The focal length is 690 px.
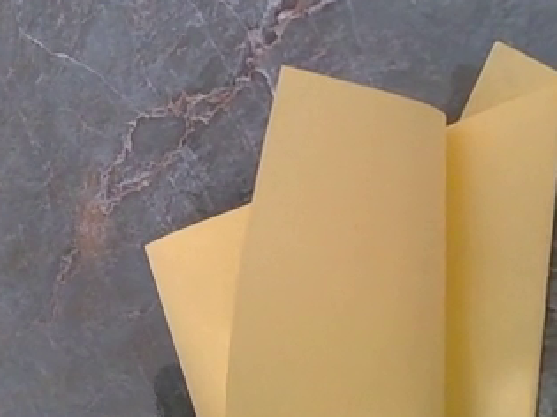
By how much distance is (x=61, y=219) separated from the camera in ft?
0.511

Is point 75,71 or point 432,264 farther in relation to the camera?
point 75,71

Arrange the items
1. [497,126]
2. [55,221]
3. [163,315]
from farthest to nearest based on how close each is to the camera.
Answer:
1. [55,221]
2. [163,315]
3. [497,126]

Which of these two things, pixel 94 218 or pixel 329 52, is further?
pixel 94 218

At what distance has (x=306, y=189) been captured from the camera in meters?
0.091

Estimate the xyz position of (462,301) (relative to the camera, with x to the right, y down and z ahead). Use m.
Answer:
(0.024, 0.012, 0.088)

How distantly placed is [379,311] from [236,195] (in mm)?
37

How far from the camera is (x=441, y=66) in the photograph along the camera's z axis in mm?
86

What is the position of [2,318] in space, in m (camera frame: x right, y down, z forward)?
(-0.074, 0.030, 0.187)

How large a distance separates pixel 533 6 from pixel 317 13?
0.031 meters

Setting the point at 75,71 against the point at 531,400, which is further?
the point at 75,71

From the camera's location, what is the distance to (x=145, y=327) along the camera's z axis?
0.141m

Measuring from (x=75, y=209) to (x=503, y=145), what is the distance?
0.325 ft

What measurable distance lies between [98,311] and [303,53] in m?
0.081

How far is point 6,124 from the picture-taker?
0.164 meters

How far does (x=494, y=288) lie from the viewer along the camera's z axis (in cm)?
8.5

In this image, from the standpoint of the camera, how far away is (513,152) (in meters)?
0.081

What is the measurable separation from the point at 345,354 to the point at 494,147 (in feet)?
0.106

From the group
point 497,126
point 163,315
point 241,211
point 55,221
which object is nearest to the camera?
point 497,126

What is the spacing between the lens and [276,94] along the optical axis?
10.5 cm

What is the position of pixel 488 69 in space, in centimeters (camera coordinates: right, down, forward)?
(2.5, -1.6, 8.2)

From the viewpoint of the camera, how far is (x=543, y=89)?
7.8 centimetres

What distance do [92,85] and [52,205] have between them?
3.4 cm
